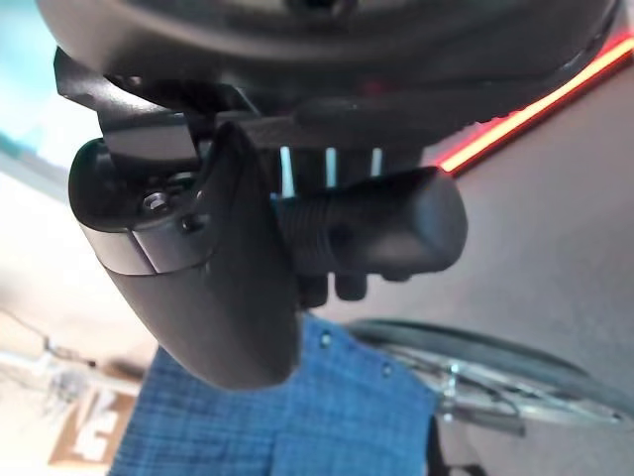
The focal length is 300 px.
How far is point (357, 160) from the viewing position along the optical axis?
0.102 m

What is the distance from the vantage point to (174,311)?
0.209 ft

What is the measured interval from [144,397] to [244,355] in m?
0.110

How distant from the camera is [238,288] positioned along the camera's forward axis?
0.064m

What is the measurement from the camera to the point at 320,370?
0.199 m

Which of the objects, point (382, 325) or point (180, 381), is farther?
point (382, 325)

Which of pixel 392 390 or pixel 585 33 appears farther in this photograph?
pixel 392 390

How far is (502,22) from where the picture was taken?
41 mm

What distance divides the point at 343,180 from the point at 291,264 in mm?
42

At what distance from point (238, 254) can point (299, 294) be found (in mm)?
40

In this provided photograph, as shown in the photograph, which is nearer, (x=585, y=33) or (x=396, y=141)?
(x=585, y=33)

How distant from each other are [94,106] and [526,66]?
0.072 m

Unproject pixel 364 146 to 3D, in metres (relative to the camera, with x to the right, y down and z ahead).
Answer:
(0.012, -0.025, 0.074)

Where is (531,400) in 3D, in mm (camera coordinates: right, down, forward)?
(199, 139, 276)

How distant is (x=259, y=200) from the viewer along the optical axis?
0.066m

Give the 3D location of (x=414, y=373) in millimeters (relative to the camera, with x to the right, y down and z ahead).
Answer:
(83, 104, 251)

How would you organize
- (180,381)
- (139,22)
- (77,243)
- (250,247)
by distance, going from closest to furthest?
(139,22)
(250,247)
(180,381)
(77,243)

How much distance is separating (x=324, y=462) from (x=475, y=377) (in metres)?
0.155

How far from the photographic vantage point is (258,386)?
83 millimetres

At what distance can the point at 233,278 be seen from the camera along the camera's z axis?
0.203 ft

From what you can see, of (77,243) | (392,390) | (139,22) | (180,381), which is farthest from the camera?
(77,243)

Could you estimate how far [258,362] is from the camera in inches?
3.04
